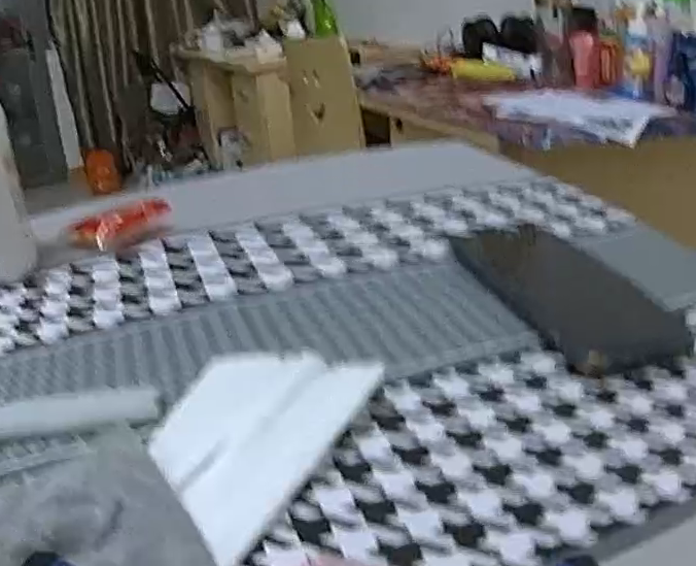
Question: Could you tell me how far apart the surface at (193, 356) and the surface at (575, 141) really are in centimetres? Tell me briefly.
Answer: Around 62.2 cm.

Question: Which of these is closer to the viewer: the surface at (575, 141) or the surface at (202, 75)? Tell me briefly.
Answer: That would be the surface at (575, 141).

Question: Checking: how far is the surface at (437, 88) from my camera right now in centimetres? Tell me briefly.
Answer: About 108.4 cm.

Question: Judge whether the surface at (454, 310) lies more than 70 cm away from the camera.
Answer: no

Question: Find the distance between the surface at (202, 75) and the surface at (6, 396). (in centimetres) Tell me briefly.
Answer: Best guess: 268.2 cm.

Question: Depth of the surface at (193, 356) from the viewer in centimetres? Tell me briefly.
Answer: Estimated at 31.6 cm.

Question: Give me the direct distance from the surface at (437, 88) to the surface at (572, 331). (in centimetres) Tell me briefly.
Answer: The distance is about 87.3 cm.

